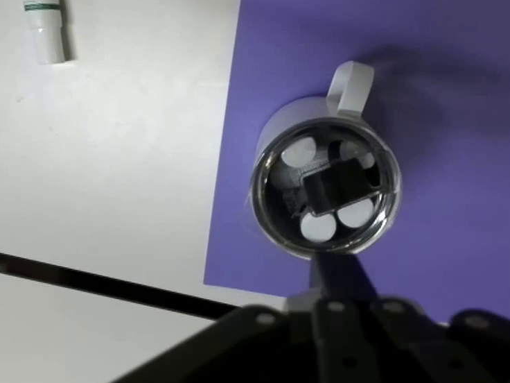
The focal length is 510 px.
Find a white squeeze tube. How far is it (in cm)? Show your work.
Pixel: (44, 37)
Edge pixels: (27, 21), (61, 16)
Span in pixels = √((61 − 27)² + (21 − 16)²) = 34 px
Actual span ≈ 2.2 cm
Distance = focal length × actual span ÷ span in pixels = 510 × 2.2 ÷ 34 = 33.0 cm
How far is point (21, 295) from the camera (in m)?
0.446
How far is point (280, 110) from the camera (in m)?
0.355
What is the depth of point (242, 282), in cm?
42.4
